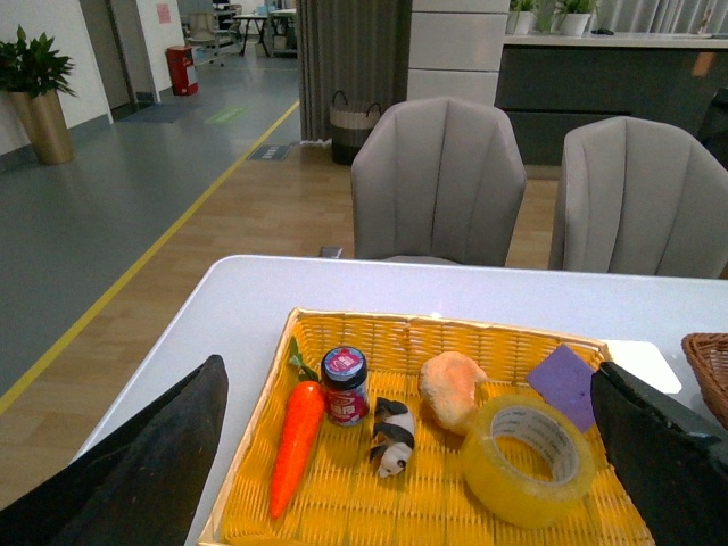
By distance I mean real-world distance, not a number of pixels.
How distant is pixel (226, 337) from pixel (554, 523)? 461 mm
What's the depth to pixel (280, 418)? 465 mm
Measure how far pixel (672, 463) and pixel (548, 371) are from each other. 441 mm
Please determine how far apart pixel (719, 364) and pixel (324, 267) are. 580 mm
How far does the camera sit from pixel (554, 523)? 409 mm
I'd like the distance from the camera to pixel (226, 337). 648 mm
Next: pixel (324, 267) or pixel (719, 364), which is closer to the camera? Pixel (719, 364)
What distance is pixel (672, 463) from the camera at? 76 mm
